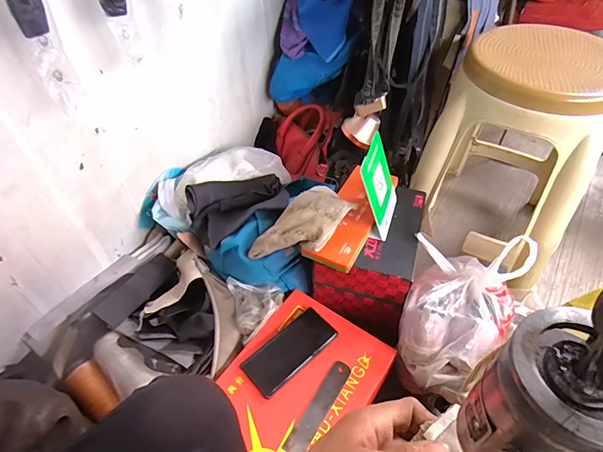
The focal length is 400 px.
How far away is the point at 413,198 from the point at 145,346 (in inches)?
21.17

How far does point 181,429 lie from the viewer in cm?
32.4

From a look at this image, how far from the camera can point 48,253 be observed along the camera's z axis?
661mm

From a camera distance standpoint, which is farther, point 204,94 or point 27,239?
point 204,94

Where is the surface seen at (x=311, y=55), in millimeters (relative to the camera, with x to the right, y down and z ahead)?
(21, -361, 843)

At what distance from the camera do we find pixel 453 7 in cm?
71.7

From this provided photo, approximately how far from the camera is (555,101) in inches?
24.29

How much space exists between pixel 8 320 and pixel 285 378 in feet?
1.535

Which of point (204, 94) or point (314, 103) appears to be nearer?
point (204, 94)

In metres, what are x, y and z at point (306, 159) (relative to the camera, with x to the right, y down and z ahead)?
(0.012, -0.160, 0.960)

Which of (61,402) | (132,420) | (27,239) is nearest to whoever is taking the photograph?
(132,420)

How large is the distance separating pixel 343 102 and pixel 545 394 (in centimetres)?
82.2

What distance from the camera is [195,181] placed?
30.85 inches

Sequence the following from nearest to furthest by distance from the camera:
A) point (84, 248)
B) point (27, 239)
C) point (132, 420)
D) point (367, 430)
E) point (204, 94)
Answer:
point (367, 430) → point (132, 420) → point (27, 239) → point (84, 248) → point (204, 94)

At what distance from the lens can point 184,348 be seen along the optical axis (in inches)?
26.33

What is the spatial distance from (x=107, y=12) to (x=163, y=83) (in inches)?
7.81

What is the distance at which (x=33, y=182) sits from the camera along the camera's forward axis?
607mm

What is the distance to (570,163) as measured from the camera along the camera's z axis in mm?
649

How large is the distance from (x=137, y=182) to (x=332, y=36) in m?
0.482

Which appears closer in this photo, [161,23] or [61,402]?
[61,402]

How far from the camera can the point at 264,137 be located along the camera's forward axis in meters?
1.047

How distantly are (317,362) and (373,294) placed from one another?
0.490 ft

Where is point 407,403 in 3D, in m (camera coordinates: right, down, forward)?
(0.085, 0.142, 0.319)
